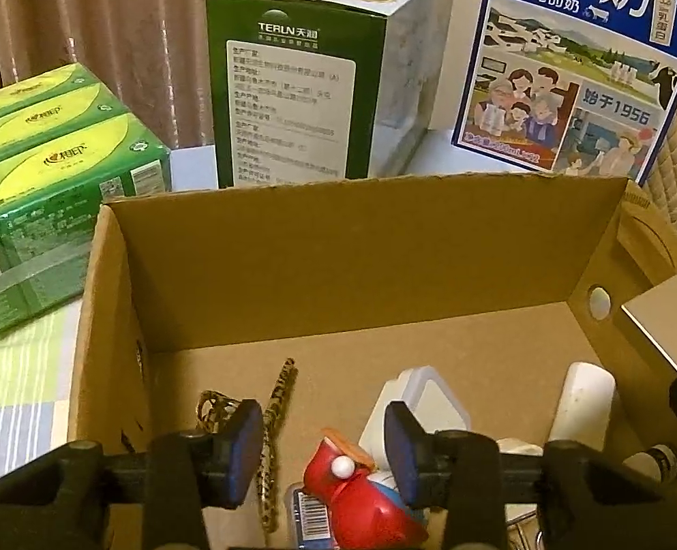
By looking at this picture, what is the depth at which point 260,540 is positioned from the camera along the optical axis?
0.780ft

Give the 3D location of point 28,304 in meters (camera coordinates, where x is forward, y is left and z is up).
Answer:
(0.317, 0.222, -0.020)

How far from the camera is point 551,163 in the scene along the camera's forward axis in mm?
520

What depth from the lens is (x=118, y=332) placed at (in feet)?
0.701

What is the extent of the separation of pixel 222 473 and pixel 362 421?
0.221m

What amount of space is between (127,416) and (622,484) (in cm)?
20.0

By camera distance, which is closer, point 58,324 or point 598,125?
point 58,324

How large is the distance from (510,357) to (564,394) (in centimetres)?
5.0

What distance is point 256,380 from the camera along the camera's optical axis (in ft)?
1.049

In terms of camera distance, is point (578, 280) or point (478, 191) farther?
point (578, 280)

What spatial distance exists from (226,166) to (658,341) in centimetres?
32.5

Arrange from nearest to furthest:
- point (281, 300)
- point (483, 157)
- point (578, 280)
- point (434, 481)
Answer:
1. point (434, 481)
2. point (281, 300)
3. point (578, 280)
4. point (483, 157)

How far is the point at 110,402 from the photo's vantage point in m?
0.187

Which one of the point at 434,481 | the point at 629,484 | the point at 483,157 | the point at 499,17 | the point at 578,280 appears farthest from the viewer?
the point at 483,157

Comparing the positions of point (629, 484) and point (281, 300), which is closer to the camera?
point (629, 484)

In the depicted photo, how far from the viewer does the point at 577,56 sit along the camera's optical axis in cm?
43.2

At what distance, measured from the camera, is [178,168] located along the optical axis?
477mm

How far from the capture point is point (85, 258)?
32.9 cm

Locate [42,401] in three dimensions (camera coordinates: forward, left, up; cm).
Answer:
(28.9, 19.5, -8.2)

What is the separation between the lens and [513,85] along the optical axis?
1.584 ft

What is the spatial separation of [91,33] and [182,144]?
0.410 meters

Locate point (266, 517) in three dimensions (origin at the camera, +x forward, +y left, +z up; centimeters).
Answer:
(25.4, 3.9, -13.2)

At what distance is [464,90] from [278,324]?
1.110ft
